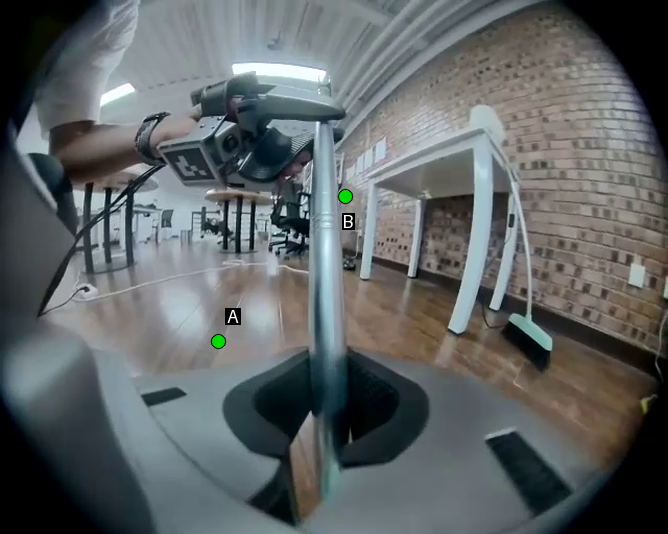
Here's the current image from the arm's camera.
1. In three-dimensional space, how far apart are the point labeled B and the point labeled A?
about 8.7 feet
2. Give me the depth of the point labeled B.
about 8.3 feet
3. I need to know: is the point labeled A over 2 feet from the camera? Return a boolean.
false
